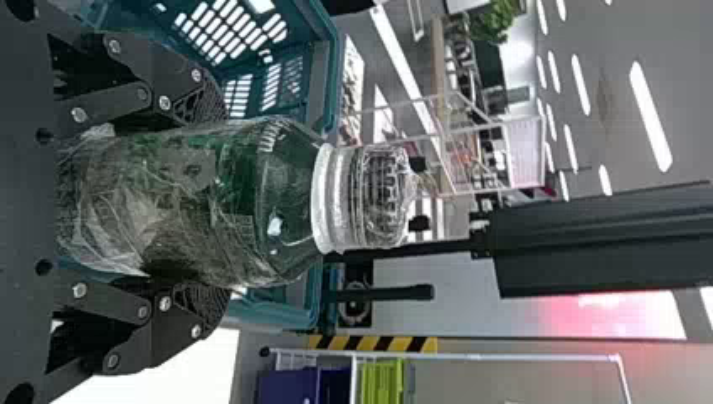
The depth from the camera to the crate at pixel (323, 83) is 0.5m.
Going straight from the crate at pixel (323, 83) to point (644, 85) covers 4.6m.
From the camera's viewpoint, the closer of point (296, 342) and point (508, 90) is point (296, 342).
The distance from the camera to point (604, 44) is 4.9m.
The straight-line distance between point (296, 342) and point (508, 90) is 9.6m.
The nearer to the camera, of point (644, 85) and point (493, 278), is point (493, 278).
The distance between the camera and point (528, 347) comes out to 1.8m.
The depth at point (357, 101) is 3.6m.
